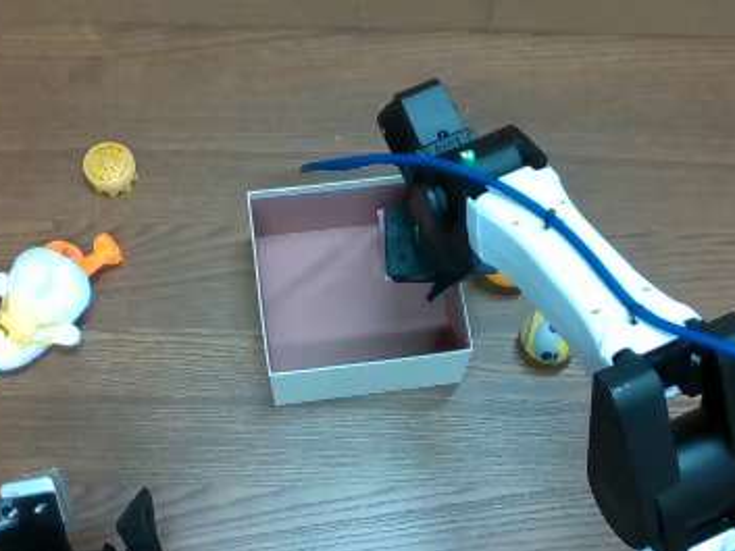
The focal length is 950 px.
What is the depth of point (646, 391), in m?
0.51
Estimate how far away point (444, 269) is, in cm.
83.0
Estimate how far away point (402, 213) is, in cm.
83.7
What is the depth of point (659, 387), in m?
0.51
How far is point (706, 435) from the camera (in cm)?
55.2
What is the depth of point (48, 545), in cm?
72.4
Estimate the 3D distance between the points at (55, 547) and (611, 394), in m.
0.45
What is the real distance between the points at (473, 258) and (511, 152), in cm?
19.0
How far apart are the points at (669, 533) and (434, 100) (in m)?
0.37
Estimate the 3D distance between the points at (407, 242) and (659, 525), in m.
0.38
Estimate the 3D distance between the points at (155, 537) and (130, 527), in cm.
5.3
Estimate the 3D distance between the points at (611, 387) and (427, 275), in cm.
34.7
